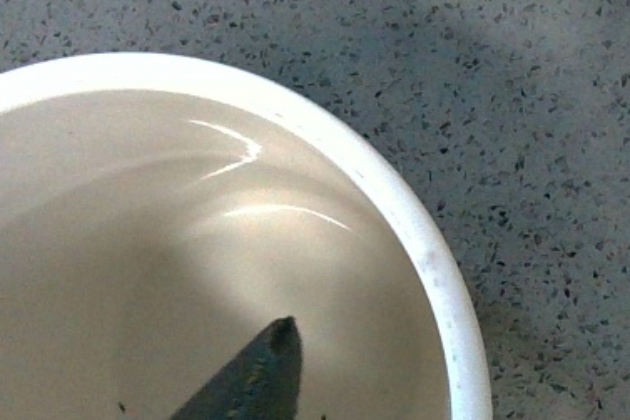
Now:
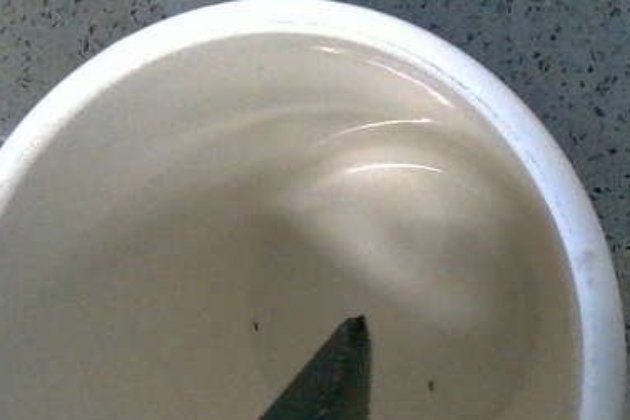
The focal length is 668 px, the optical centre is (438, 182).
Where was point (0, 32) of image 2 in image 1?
out of view
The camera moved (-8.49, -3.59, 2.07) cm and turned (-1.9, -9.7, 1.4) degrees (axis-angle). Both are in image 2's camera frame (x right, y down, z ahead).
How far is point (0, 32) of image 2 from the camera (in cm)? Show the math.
Same point in image 1: out of view, so can't triangulate
Estimated depth ≈ 21.0 cm
